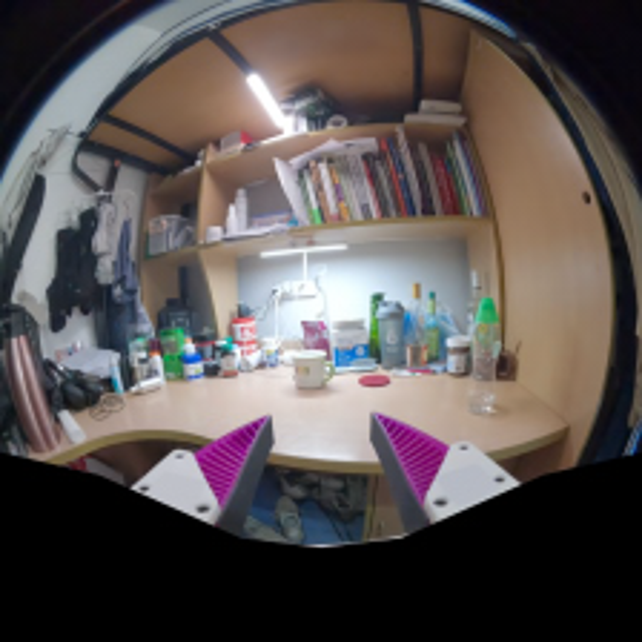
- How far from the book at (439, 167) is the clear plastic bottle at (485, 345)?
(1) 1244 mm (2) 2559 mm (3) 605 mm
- 3
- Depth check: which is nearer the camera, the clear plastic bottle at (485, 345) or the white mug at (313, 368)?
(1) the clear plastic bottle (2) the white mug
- 1
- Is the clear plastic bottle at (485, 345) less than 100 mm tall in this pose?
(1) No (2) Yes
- 1
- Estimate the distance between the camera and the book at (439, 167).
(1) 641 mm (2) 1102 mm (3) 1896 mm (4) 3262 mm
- 1
